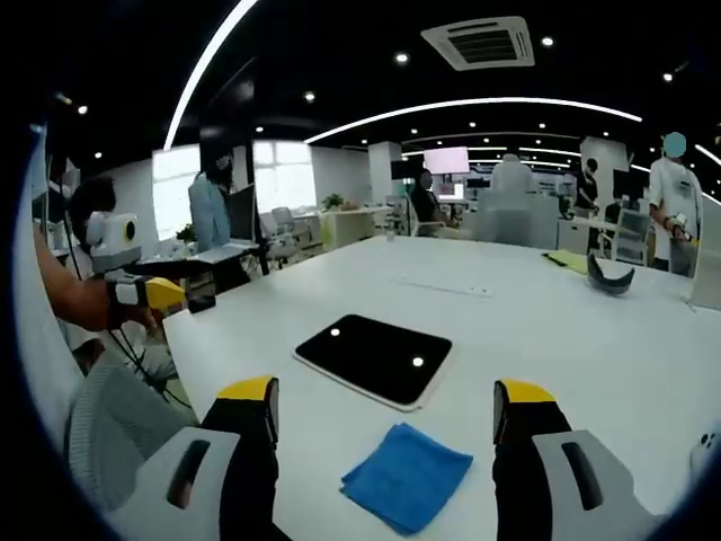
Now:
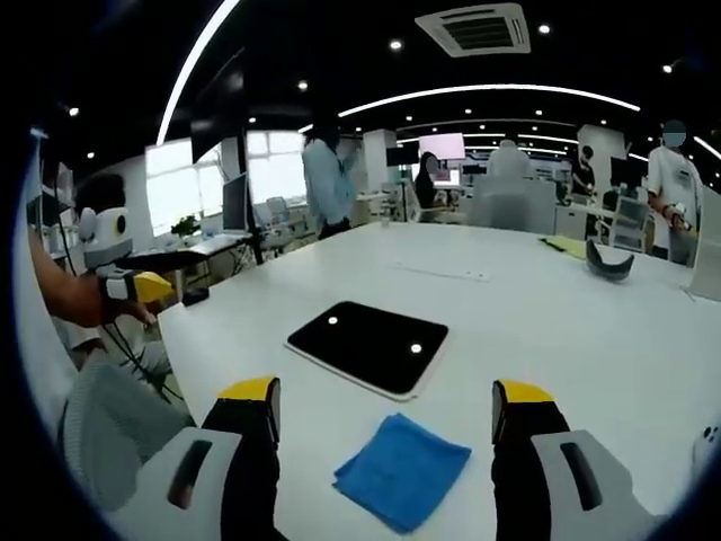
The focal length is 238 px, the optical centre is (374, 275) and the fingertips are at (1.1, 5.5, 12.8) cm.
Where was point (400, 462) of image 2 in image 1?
[405, 468]
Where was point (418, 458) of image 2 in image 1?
[422, 465]
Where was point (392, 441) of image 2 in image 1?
[398, 449]
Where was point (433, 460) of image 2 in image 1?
[436, 467]
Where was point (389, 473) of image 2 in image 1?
[395, 479]
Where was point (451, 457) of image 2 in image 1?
[453, 464]
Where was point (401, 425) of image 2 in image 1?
[406, 434]
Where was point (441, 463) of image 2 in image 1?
[444, 470]
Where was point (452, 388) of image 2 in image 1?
[455, 399]
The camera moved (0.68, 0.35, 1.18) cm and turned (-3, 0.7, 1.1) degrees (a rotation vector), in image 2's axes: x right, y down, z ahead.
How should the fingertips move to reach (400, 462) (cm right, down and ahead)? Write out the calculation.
Same point in image 1: (405, 468)
Lens distortion: too large to triangulate
Depth ≈ 17.1 cm
Right of the camera ≈ 2.5 cm
Down from the camera ≈ 17.4 cm
From the fingertips = (right, down, depth) − fingertips = (2.5, 17.4, 17.1) − (1.1, 5.5, 12.8) = (1.4, 11.9, 4.3) cm
Would the fingertips close on that exact spot? no
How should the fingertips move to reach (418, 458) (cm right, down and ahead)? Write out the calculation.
Same point in image 1: (422, 465)
Lens distortion: too large to triangulate
Depth ≈ 17.2 cm
Right of the camera ≈ 4.1 cm
Down from the camera ≈ 17.2 cm
From the fingertips = (right, down, depth) − fingertips = (4.1, 17.2, 17.2) − (1.1, 5.5, 12.8) = (3.0, 11.7, 4.4) cm
Would the fingertips close on that exact spot? no
